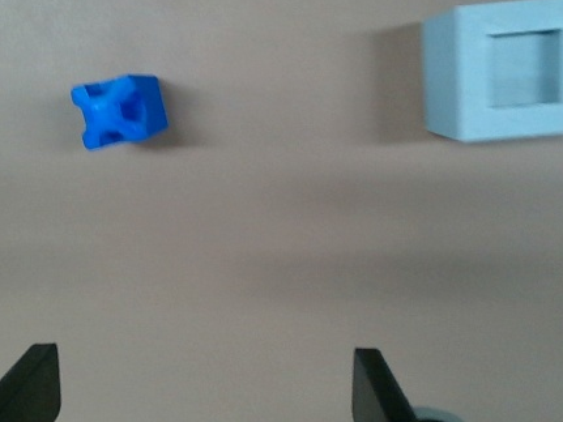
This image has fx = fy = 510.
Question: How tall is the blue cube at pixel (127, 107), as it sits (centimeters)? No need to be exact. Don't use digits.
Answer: nine centimetres

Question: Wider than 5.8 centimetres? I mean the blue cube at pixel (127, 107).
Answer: no

